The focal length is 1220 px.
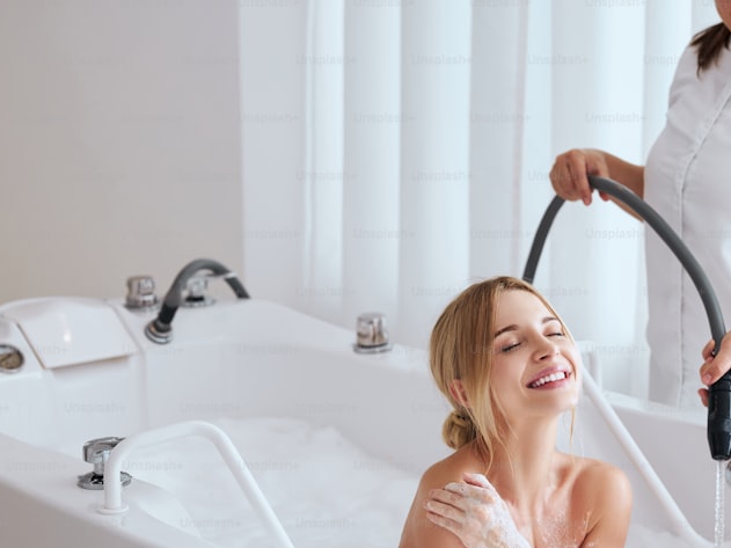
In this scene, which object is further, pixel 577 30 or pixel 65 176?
pixel 65 176

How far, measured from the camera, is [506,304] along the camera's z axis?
4.57ft

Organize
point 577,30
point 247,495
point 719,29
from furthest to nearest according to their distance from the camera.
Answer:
point 577,30 → point 719,29 → point 247,495

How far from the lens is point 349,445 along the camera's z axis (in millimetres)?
2055

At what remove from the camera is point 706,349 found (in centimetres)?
138

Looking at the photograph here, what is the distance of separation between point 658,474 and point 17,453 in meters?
0.83

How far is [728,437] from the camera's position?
1.34 metres

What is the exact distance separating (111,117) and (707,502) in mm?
1861

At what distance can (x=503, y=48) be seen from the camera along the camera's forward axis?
224 centimetres

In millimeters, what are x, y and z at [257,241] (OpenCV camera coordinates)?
(-249, -75, 2822)

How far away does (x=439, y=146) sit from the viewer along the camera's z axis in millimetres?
2409

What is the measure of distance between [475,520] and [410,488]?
58 centimetres

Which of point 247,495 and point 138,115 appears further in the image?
point 138,115

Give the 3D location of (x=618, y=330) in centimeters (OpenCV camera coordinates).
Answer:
(44, 10, 211)

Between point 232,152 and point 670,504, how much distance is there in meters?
1.55

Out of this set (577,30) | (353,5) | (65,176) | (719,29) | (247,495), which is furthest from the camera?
(65,176)

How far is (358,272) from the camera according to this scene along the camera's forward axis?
8.54 ft

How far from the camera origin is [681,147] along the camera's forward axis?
1.69m

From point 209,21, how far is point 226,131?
249 millimetres

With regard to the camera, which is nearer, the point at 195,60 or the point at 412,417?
the point at 412,417

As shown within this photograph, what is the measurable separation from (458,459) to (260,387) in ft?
2.72

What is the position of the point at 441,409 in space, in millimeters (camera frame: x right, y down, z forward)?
(120, 213, 1910)

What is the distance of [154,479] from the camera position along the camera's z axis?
1930 millimetres
